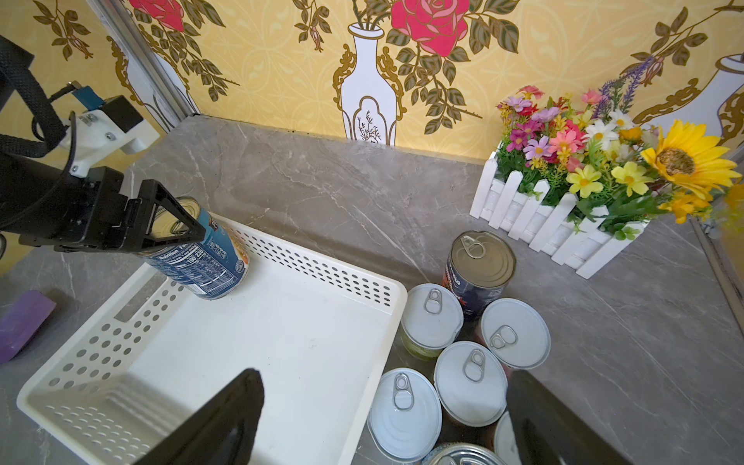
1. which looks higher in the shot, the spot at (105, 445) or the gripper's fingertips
The gripper's fingertips are higher in the shot.
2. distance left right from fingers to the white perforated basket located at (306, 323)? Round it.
0.11 m to the left to line up with the white perforated basket.
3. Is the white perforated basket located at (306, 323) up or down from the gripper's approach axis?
In the gripper's frame, pointing straight at the white perforated basket located at (306, 323) requires the gripper to move down.
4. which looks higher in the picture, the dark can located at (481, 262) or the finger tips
The dark can located at (481, 262) is higher in the picture.
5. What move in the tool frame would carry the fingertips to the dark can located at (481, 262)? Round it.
The TCP reaches the dark can located at (481, 262) after a tool-frame translation of 0.11 m to the right, 0.07 m down and 0.19 m forward.
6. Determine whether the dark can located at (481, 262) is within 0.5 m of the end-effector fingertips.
yes
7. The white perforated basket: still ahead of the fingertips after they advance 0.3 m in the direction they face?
no
